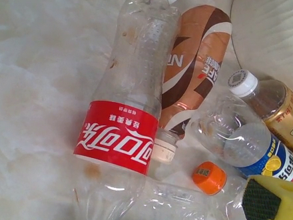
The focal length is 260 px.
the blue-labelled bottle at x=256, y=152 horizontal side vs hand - Right
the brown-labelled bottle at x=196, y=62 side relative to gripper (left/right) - Right
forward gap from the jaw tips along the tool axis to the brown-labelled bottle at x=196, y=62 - 0.168 m
